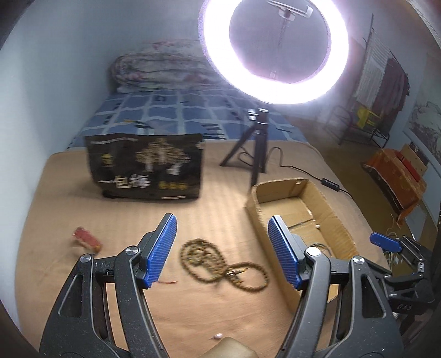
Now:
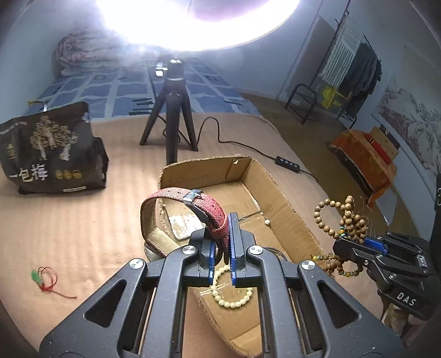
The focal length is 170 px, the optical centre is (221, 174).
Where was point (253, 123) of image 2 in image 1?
[302, 150]
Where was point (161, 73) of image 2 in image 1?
[254, 118]
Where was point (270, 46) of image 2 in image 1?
hidden
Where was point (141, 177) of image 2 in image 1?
[228, 191]
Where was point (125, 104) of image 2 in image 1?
[196, 128]
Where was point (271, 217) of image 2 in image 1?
[320, 222]
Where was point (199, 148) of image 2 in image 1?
[267, 171]
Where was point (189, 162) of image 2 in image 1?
[269, 182]
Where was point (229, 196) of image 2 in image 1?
[292, 207]
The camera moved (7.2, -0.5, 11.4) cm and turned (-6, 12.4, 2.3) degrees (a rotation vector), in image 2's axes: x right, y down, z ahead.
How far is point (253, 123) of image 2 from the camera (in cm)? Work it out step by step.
Same point in image 1: (302, 150)
Lens distortion: too large to triangulate
Depth by eye: about 52.2 cm
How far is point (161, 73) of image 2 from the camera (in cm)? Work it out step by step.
Same point in image 1: (254, 118)
Lens distortion: too large to triangulate
Depth by eye: about 19.2 cm
